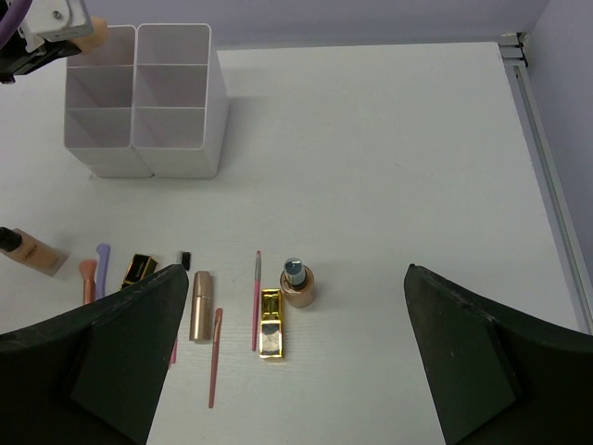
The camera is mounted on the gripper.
Looking at a transparency of this image from its reverse side, is the rose-gold tube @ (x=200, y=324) to the right or left?
Right.

Splitting the photo down the middle, which half would be safe to throw away if the white gridded compartment box @ (x=180, y=92) is needed, right or left?
Right.

If the picture were rotated 270 degrees clockwise, would the rose-gold tube appear above or below the small bottle @ (x=19, y=246)?
Above.

